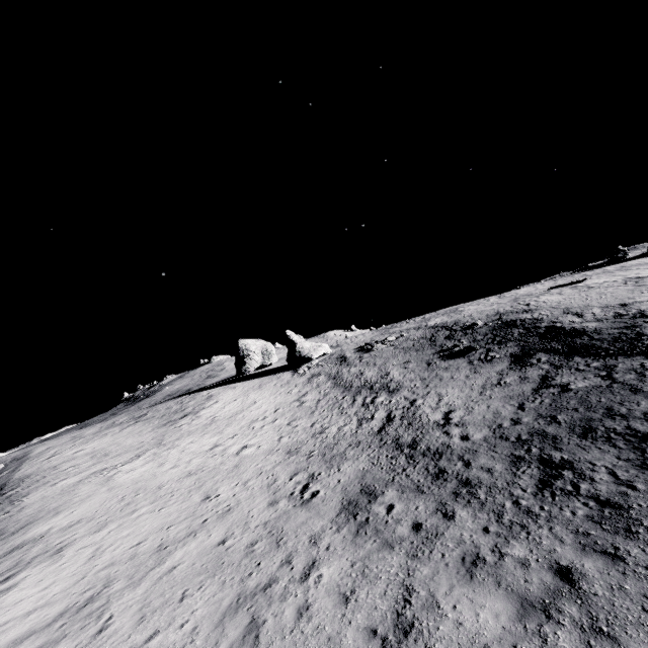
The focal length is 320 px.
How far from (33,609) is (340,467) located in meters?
12.5

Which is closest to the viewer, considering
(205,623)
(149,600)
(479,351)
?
(205,623)

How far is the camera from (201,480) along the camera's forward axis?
20.1m

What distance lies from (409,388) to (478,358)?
6.92 metres

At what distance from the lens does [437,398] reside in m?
24.2

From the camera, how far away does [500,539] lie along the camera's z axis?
8.29 metres

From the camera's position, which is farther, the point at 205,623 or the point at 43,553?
the point at 43,553

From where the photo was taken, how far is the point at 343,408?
1148 inches

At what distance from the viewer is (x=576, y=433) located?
12.7 meters

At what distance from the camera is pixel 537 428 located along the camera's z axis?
14.5 metres

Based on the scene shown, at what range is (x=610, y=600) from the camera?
5.72m

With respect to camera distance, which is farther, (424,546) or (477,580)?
(424,546)

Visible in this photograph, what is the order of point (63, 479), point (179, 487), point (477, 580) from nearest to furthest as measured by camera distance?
point (477, 580) → point (179, 487) → point (63, 479)

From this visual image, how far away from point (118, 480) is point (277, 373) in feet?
91.9

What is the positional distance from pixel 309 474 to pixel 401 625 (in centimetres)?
1153

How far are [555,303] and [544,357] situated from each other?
1665cm

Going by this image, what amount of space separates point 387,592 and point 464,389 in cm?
1895

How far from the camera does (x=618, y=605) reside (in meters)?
5.58

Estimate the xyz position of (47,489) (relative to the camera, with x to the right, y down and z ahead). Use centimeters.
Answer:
(-1948, 1165, 2280)

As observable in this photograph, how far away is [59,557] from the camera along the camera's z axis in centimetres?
1361

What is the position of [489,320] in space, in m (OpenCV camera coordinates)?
(20.28, -0.43, 39.69)

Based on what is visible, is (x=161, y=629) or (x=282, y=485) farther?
(x=282, y=485)

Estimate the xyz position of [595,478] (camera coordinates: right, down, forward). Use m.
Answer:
(8.04, 4.57, 9.59)
